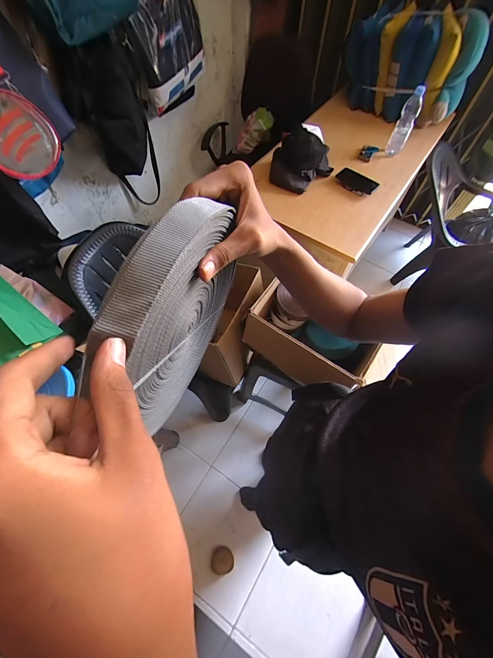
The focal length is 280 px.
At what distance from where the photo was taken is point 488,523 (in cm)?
16.2

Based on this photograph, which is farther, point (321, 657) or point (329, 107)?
point (329, 107)

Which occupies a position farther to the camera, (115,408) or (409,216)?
(409,216)

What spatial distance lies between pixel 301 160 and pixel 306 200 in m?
0.14

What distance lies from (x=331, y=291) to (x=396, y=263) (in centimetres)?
186.7

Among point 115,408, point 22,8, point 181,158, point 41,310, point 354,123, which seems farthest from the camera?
point 181,158

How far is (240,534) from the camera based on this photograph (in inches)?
47.40

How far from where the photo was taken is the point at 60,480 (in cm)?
8.5

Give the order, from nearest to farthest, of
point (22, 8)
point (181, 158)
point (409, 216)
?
point (22, 8), point (181, 158), point (409, 216)

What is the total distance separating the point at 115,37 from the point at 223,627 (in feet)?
6.83

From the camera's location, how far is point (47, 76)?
839 mm

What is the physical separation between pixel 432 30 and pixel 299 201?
0.90 metres

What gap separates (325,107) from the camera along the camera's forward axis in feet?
4.58

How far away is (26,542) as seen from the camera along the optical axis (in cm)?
7.6

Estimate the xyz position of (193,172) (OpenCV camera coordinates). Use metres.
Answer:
(-0.309, -0.919, 1.654)

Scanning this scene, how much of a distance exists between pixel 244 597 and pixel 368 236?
1.44 meters

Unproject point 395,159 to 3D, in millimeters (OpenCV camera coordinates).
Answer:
(663, -753, 1254)

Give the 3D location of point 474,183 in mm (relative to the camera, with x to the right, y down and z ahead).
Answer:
(1353, -862, 1679)

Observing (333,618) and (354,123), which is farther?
(354,123)

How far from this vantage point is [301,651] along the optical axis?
3.379ft

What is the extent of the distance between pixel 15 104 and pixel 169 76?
65.8cm

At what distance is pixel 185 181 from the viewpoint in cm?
158.1

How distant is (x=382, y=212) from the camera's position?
106.5cm
